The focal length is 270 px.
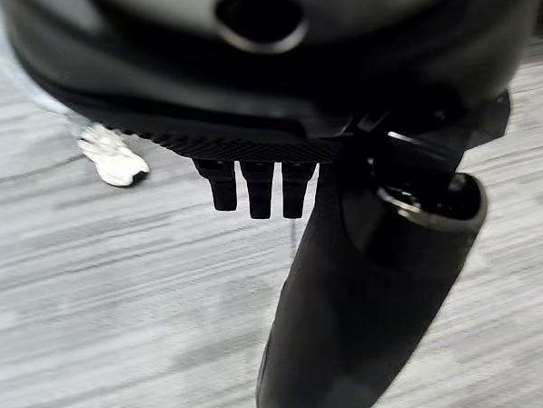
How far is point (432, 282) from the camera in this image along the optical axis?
69 mm

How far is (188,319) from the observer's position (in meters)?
0.59

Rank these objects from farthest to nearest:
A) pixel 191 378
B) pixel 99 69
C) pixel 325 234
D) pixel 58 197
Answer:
pixel 58 197 → pixel 191 378 → pixel 325 234 → pixel 99 69

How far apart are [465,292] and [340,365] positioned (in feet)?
2.19

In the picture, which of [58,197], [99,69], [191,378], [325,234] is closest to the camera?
[99,69]

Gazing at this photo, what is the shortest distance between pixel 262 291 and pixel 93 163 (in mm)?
652

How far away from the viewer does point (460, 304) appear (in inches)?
22.60

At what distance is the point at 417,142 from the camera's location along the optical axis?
66 mm

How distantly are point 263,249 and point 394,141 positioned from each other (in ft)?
2.01

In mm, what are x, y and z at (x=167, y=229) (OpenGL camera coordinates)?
(-262, -66, -710)

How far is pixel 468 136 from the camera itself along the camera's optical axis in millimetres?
67

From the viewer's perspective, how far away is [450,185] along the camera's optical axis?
0.07 meters

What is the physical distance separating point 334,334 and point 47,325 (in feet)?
2.49

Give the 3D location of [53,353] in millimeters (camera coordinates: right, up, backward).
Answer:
(-449, -307, -577)

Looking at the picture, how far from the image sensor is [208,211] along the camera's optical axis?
0.73 m

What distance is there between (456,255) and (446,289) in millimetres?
13

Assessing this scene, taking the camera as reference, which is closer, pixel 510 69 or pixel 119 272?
pixel 510 69

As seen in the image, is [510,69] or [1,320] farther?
[1,320]

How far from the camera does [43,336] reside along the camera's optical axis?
596 millimetres

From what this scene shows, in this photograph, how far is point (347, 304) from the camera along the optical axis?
3.12 inches

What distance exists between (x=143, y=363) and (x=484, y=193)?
658 mm

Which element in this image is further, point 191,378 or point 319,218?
point 191,378

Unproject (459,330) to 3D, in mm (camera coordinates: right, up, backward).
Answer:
(397, -266, -545)
